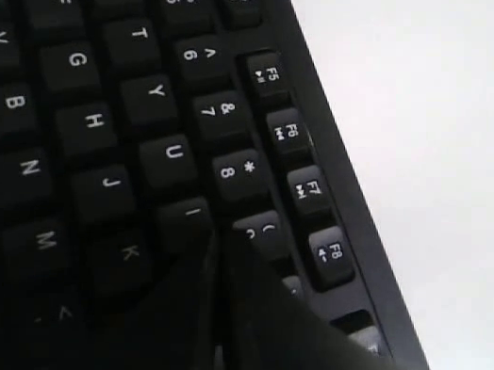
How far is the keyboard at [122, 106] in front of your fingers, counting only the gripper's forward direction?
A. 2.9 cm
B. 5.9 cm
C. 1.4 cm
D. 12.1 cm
A.
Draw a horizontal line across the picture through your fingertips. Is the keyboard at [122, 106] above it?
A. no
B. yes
B.
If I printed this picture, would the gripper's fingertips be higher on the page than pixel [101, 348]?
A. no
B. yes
B.
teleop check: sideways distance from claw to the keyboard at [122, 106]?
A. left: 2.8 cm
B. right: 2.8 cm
A.
